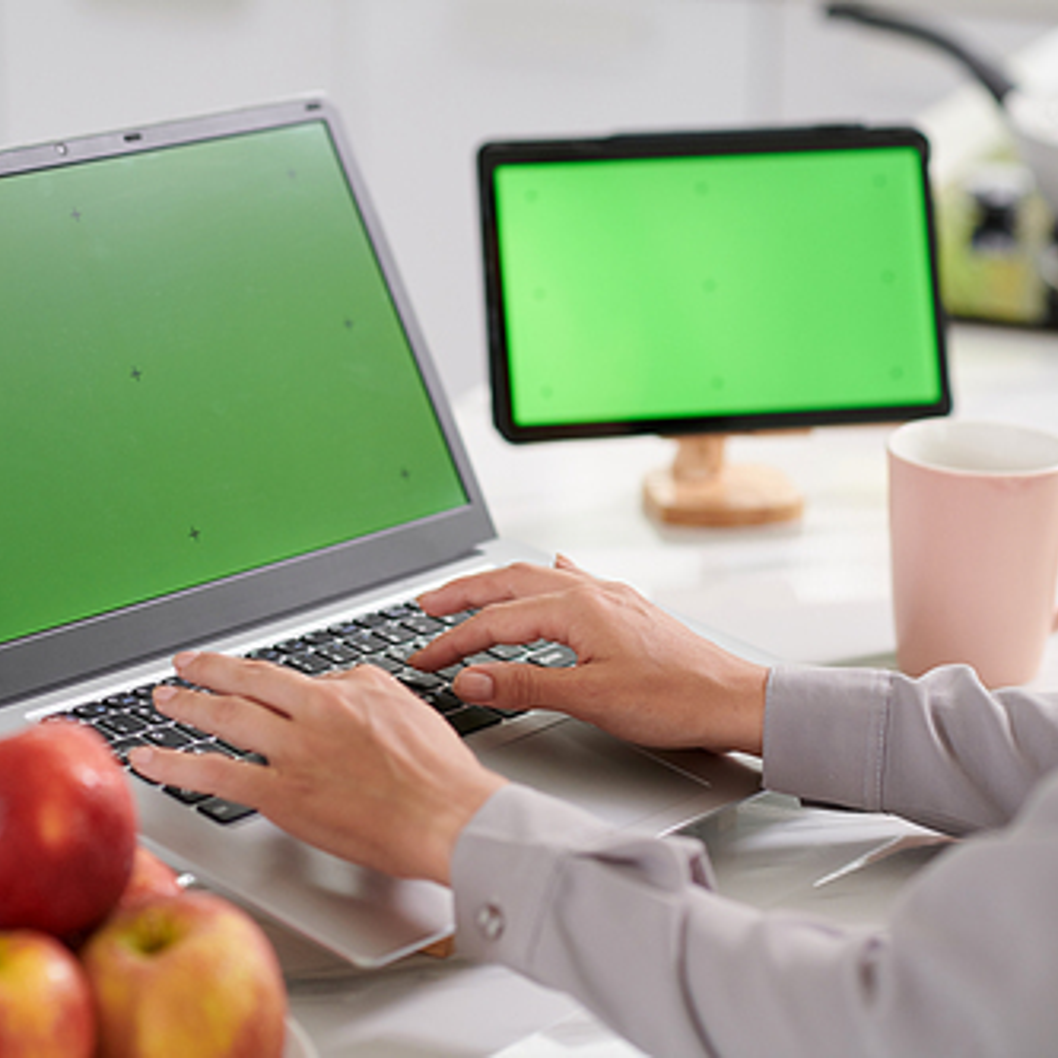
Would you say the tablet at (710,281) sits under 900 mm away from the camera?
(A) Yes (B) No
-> B
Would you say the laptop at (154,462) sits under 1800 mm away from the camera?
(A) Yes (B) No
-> A
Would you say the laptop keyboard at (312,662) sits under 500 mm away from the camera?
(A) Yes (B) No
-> B
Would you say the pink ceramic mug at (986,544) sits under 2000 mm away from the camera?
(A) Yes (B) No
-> A
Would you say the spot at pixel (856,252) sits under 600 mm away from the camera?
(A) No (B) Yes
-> A
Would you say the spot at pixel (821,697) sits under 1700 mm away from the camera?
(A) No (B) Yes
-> B
